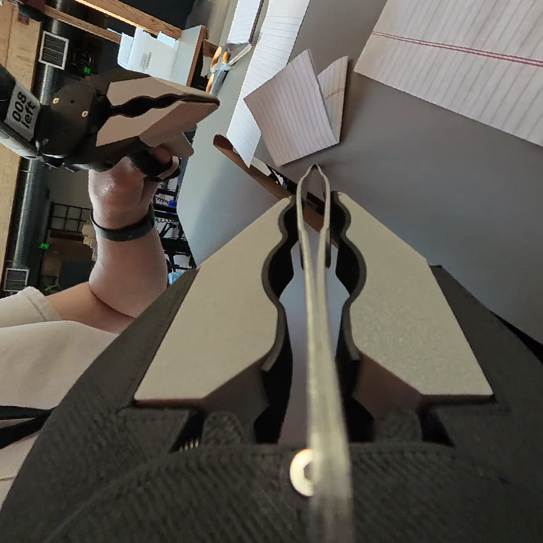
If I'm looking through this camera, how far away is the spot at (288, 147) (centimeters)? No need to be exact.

Somewhere near 28 cm.

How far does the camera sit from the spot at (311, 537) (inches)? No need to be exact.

The spot at (311, 537) sits about 2 in away.

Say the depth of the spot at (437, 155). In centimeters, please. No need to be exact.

Somewhere near 15 cm.

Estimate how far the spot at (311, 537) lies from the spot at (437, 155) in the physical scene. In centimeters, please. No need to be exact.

approx 16 cm

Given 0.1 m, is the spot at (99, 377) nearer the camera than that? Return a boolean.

True

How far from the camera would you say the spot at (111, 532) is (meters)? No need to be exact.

That's 0.05 m.

